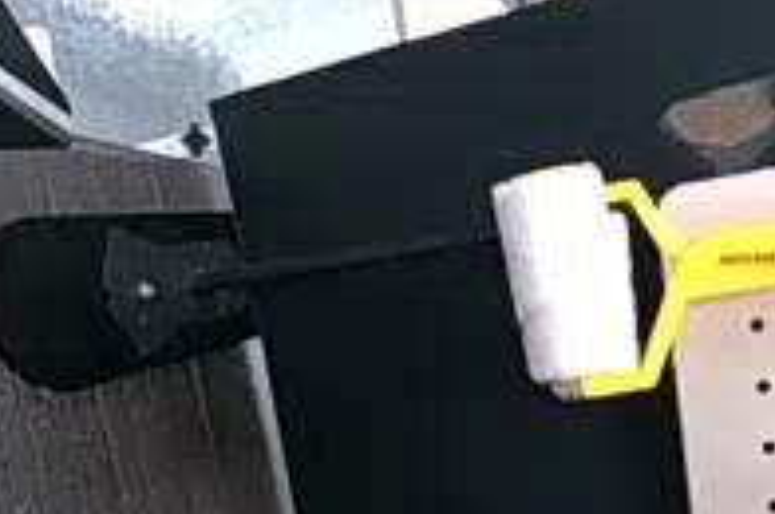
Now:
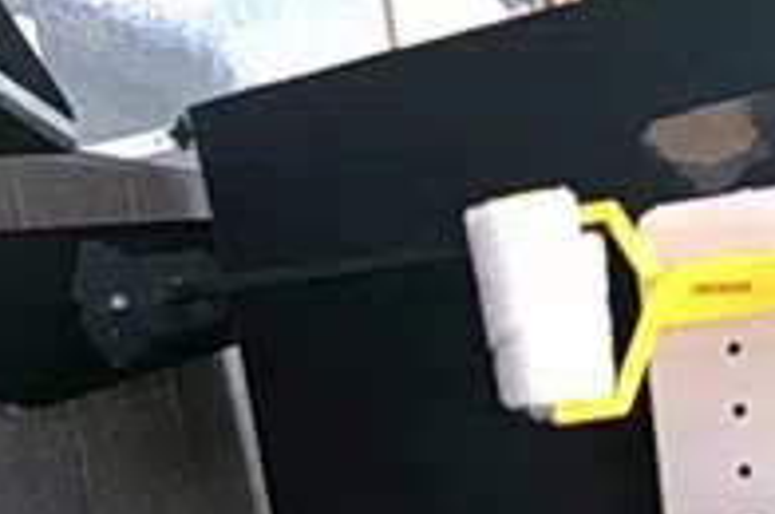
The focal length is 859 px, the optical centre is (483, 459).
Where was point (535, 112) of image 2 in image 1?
[554, 98]
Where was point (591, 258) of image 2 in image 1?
[615, 236]
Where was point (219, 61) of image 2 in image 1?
[228, 72]
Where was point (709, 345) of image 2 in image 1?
[732, 323]
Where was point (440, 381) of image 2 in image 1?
[462, 367]
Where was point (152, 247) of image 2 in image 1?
[176, 237]
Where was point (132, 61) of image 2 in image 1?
[143, 71]
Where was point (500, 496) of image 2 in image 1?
[522, 481]
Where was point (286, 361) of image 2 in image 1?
[308, 351]
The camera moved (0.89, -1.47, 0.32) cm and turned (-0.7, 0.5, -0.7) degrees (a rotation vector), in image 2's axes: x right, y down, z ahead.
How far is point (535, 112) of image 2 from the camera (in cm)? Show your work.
Same point in image 1: (554, 98)
Lens distortion: small
Without the rotation = (554, 98) rotated by (0.7, -0.5, 0.7) degrees = (551, 87)
Parallax in y = 87 - 112 = -25 px
Pixels from centre = 87 - 459 = -372 px
Depth = (focal length × move down - pixels from centre × move ahead) / parallax = (859 × (-1.47) - (-372) × 0.32) / (-25) = (-1262.73 - (-119.04)) / (-25) = -1143.69 / (-25) = 45.7 cm
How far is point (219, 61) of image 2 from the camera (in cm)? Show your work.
Same point in image 1: (228, 72)
Lens distortion: small
Without the rotation = (228, 72) rotated by (0.7, -0.5, 0.7) degrees = (223, 55)
Parallax in y = 55 - 61 = -6 px, too small to triangulate
Depth ≈ 136.6 cm
